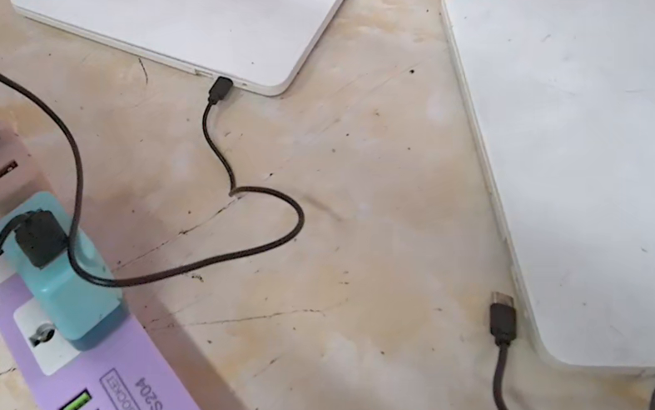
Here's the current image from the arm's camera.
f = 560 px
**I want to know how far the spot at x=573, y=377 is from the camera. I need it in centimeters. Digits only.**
25

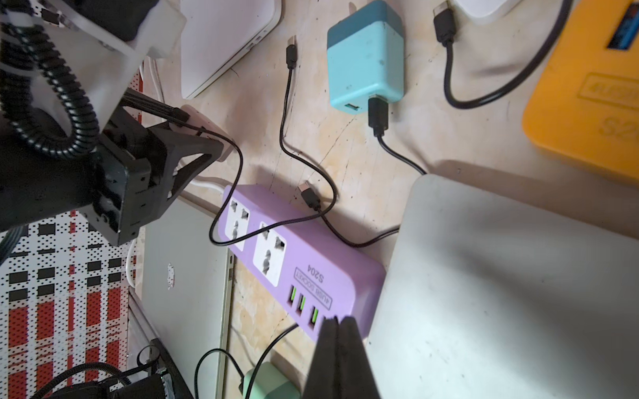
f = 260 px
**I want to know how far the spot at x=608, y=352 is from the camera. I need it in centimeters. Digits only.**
9

